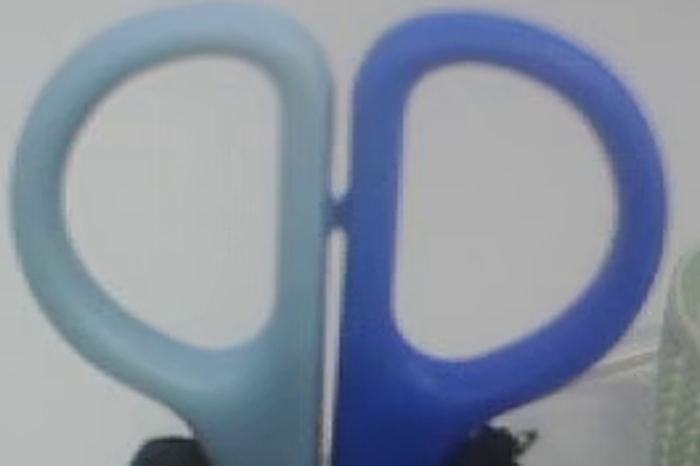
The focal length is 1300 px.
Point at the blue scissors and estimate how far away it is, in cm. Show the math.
Pixel: (247, 401)
Edges: (42, 302), (630, 322)
Size in the image = √((630 - 42)² + (322 - 302)²) = 588 px
True size ≈ 5.2 cm
Depth = focal length · true size / size in the image = 1300 · 5.2 / 588 = 11.5 cm
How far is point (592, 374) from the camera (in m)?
0.397
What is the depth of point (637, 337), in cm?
41.4
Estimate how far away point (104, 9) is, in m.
0.587
